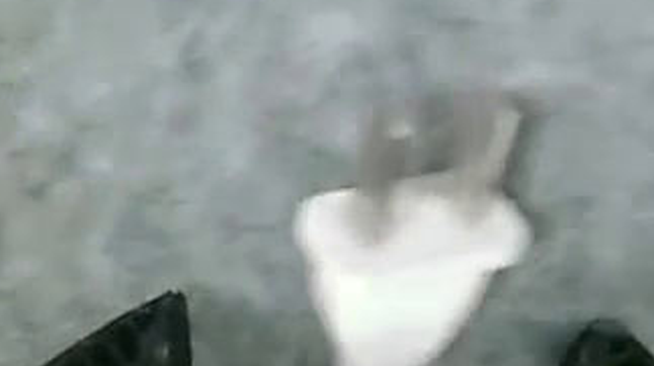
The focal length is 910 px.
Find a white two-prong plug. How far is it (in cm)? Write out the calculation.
Position in the image: (401, 251)
Edges: (313, 299), (508, 265)
Size in pixels = √((508 - 313)² + (299 - 265)²) = 198 px
Actual size ≈ 2.5 cm
Depth = focal length × actual size / size in pixels = 910 × 2.5 / 198 = 11.5 cm
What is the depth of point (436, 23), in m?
0.100
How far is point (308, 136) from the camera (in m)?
0.108
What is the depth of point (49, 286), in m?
0.121
